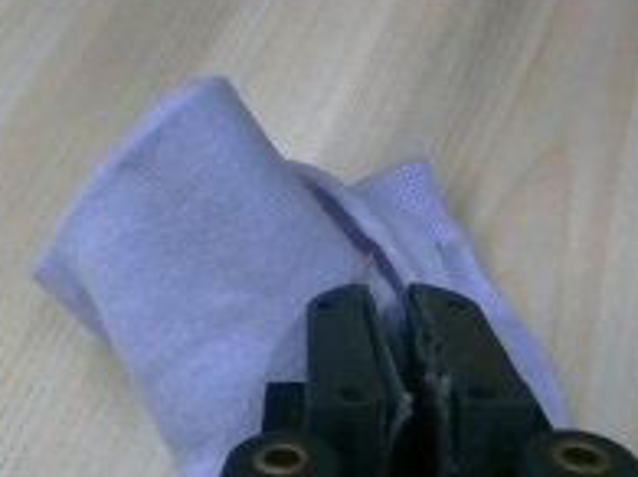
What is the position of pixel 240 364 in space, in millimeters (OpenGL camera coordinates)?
(-11, -18, -99)

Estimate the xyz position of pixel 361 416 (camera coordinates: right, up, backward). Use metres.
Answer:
(0.004, -0.018, -0.070)

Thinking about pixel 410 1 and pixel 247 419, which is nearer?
pixel 247 419

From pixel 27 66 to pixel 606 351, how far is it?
0.156 m

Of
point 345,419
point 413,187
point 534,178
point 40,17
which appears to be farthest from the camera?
point 40,17

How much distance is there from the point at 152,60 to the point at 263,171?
0.298ft

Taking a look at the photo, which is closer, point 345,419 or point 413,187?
point 345,419

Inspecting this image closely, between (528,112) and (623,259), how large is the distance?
39 mm

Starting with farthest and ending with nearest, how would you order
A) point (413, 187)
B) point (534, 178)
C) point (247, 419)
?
1. point (534, 178)
2. point (413, 187)
3. point (247, 419)

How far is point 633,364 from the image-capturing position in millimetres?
124

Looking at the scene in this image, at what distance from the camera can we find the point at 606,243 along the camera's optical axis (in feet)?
0.447

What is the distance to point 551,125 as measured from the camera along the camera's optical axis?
0.152 metres

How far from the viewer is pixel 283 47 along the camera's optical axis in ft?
0.576

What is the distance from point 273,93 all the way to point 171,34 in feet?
0.116

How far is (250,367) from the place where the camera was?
9.8 centimetres

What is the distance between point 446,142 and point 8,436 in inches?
4.27

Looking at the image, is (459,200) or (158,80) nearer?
(459,200)

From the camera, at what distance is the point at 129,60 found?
183 mm

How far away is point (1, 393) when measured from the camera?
144 millimetres

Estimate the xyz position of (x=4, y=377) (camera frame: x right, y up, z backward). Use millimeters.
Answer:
(-65, -29, -145)

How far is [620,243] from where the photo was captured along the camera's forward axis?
0.136 metres

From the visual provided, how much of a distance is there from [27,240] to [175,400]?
0.257ft

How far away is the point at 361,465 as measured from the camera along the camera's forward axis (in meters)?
0.070
